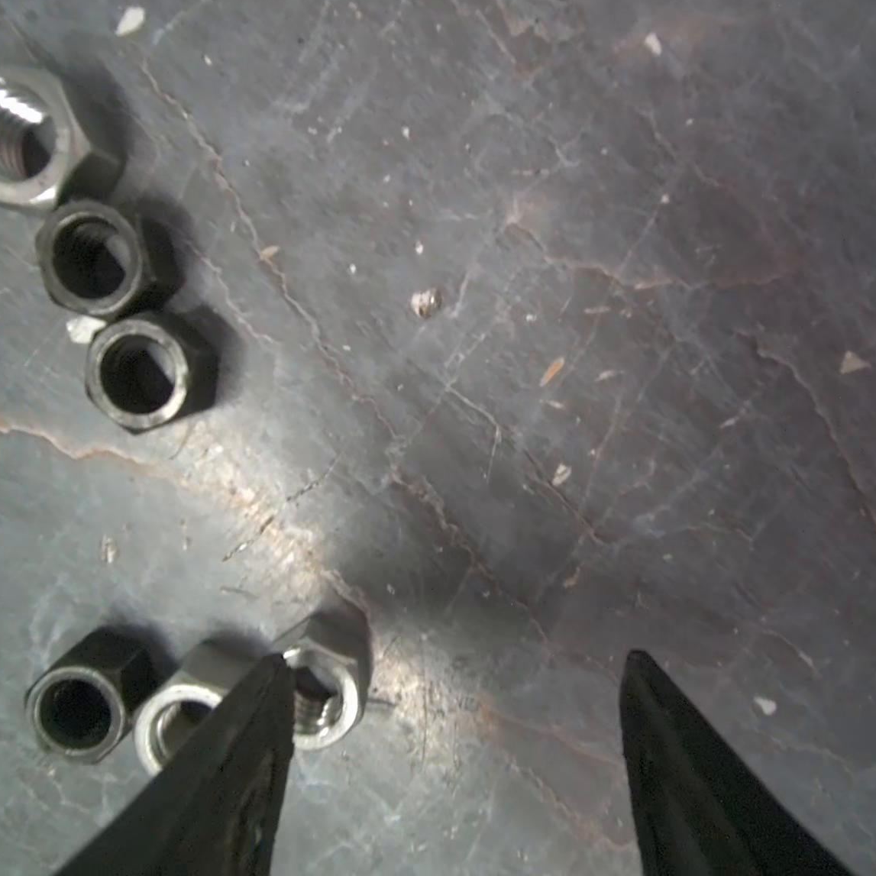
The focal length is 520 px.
1. Looking from the camera, should the label 'the silver nut at pixel (328, 651) is on the left of the black nut at pixel (108, 276)' be rejected? Format: JSON
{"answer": "yes"}
2. If this camera image were flipped horizontally twice, which side of the black nut at pixel (108, 276) would the silver nut at pixel (328, 651) be on: left or right? Format: JSON
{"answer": "right"}
